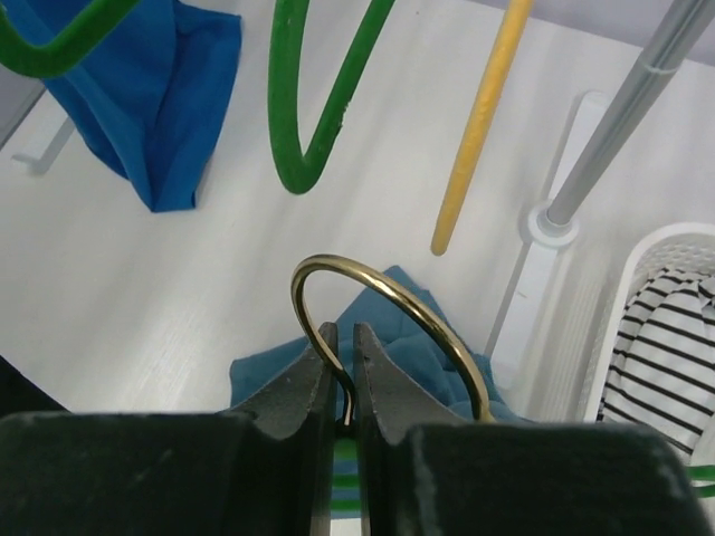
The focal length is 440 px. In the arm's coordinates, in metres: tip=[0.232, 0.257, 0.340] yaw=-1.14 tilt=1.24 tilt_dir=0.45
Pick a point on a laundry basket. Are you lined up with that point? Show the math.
Laundry basket: pixel (684, 246)
Going straight down, the gripper lands at: (373, 403)
Error right in the image ≈ 0.305 m
Error up in the image ≈ 0.137 m
Image right, in the arm's axes = (cos(yaw), sin(yaw)) = (cos(-1.14), sin(-1.14)) = (0.418, -0.909)
Image up, in the arm's axes = (-sin(yaw), cos(yaw)) = (0.909, 0.418)
Move = error right * image right + error up * image up = 0.305 * (0.418, -0.909) + 0.137 * (0.909, 0.418) = (0.252, -0.220) m
Target = tip + move = (0.232, 0.257) + (0.252, -0.220) = (0.484, 0.037) m
Length of the move = sqrt(0.252^2 + (-0.220)^2) = 0.335 m
Lined up (within 0.02 m)? 0.335 >= 0.02, so no
